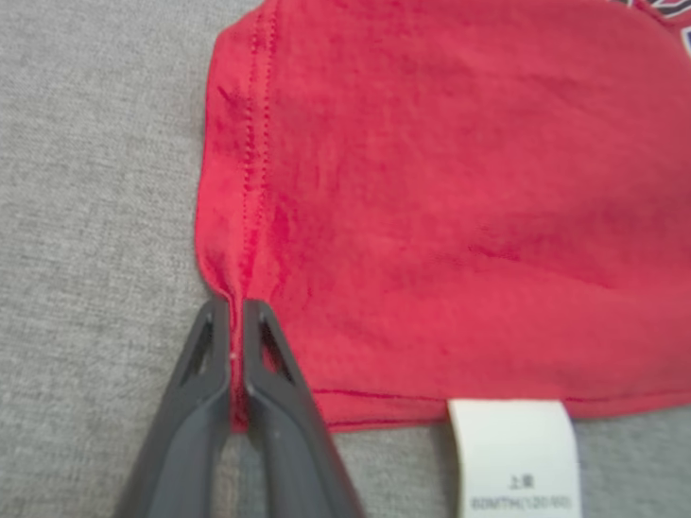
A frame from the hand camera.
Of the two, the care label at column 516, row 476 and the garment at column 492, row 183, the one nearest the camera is the care label.
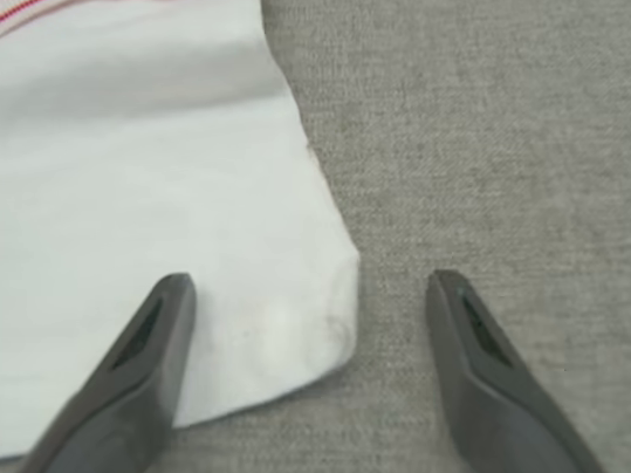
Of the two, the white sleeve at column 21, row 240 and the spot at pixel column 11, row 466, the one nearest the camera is the spot at pixel column 11, row 466.
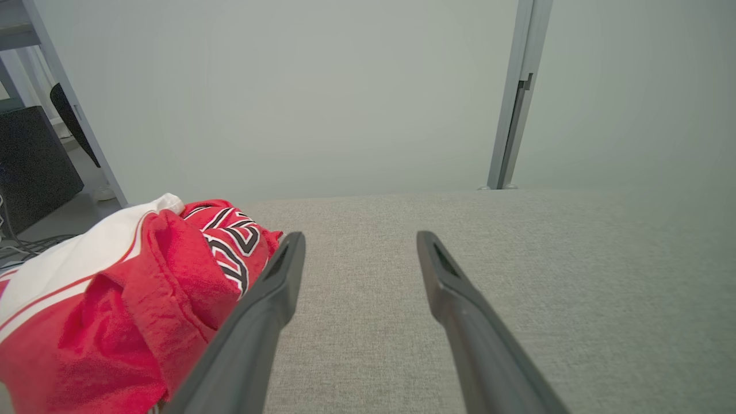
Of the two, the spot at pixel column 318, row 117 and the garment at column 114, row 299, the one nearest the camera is the garment at column 114, row 299.
